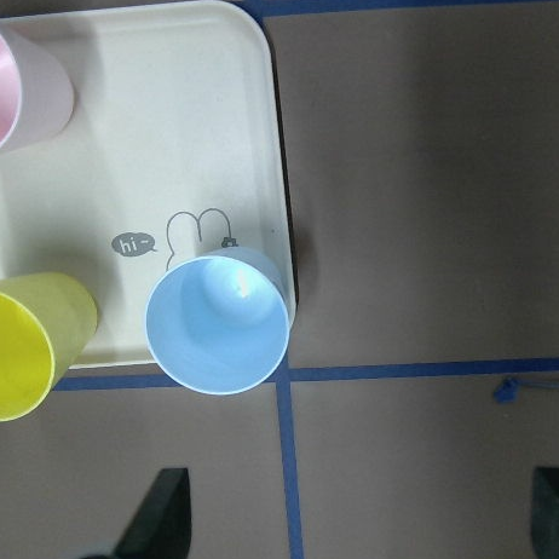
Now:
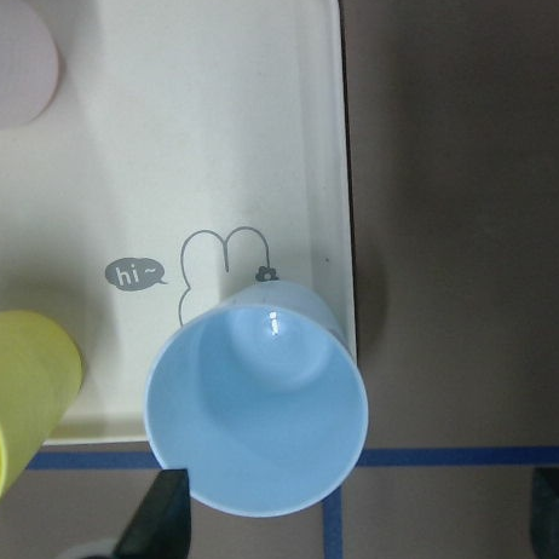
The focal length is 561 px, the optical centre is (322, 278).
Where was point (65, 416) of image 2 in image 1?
[85, 348]
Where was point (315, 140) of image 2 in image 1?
[259, 145]
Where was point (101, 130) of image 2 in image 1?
[105, 140]
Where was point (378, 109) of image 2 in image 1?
[303, 121]
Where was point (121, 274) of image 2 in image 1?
[123, 244]
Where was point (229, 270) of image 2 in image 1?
[201, 240]
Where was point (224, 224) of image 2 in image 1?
[197, 207]
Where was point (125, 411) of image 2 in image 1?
[130, 344]
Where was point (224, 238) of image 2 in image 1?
[197, 217]
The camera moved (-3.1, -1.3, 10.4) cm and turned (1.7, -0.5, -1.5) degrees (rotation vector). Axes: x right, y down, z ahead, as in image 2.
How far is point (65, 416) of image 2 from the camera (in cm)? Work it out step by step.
Match in image 1: (85, 348)
Lens distortion: small
Without the rotation = (85, 348) rotated by (-1.7, 0.5, 1.5) degrees = (88, 359)
Shift in y = 359 - 416 = -57 px
Pixels from centre = 359 - 278 = 81 px
Depth = (focal length · move down - pixels from centre · move ahead) / shift = (561 · (-1.3) - 81 · 10.4) / (-57) = (-729.3 - 842.4) / (-57) = -1571.7 / (-57) = 27.6 cm
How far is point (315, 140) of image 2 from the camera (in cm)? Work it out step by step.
Match in image 1: (259, 145)
Lens distortion: small
Without the rotation = (259, 145) rotated by (-1.7, 0.5, 1.5) degrees = (268, 161)
Shift in x = 268 - 315 = -47 px
Pixels from centre = 268 - 322 = -54 px
Depth = (focal length · move right - pixels from centre · move ahead) / shift = (561 · (-3.1) - (-54) · 10.4) / (-47) = (-1739.1 - (-561.6)) / (-47) = -1177.5 / (-47) = 25.1 cm
